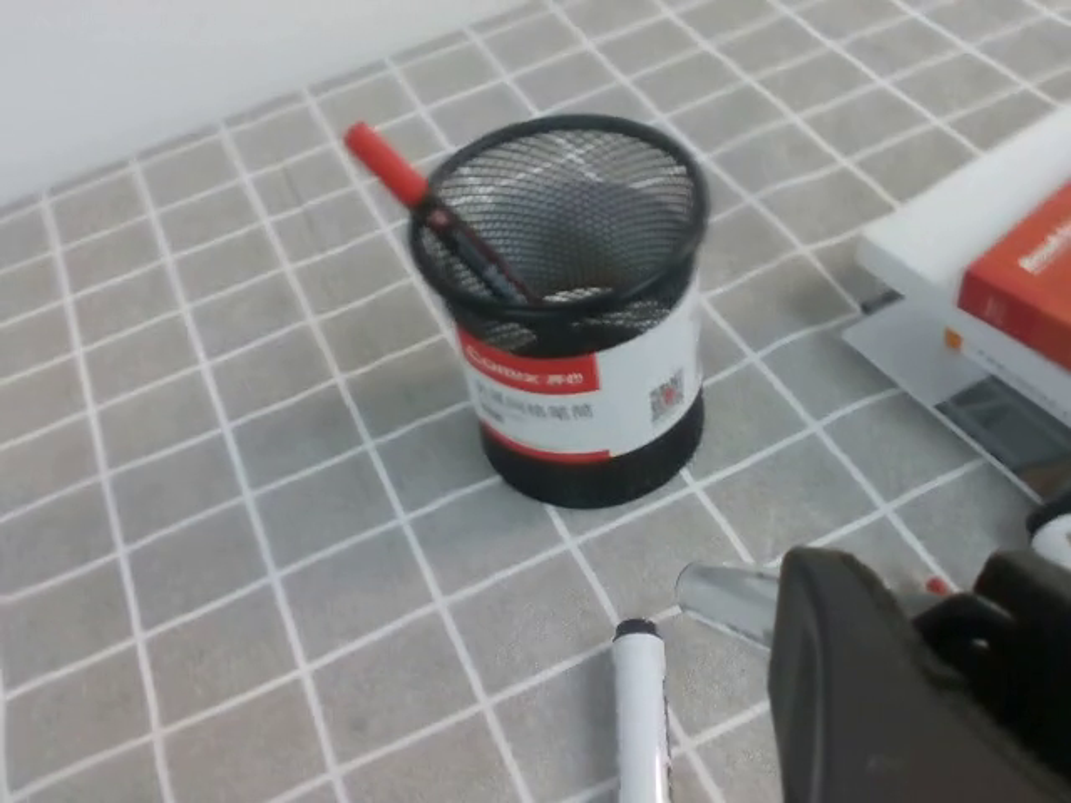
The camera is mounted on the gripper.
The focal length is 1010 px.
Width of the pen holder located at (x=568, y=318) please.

About 7.5 cm across.

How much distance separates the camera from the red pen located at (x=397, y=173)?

Depth: 29.2 cm.

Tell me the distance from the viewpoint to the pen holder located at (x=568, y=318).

28.5 cm, roughly.

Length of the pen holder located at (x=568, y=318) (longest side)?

13.0 cm or so.

